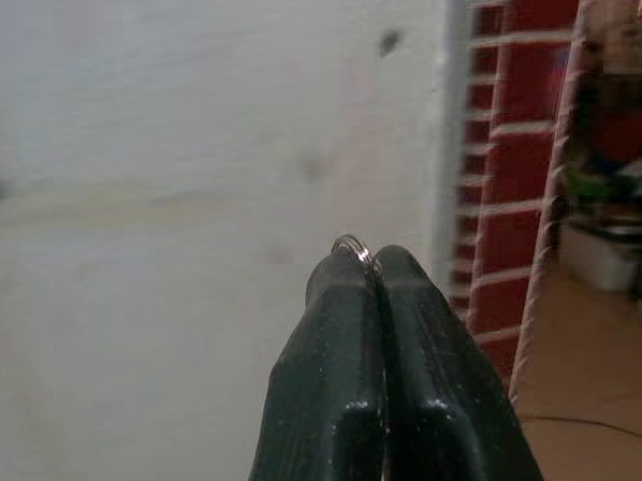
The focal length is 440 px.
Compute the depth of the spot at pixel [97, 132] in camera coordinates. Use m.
It's about 0.245m away.
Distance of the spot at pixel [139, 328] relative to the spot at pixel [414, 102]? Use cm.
It comes to 23.5cm.
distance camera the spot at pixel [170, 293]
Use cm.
The camera is 29.2cm from the spot at pixel [170, 293].
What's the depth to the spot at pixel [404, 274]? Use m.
0.080m from the camera.
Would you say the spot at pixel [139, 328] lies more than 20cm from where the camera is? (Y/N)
Y
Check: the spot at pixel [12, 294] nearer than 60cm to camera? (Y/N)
Y
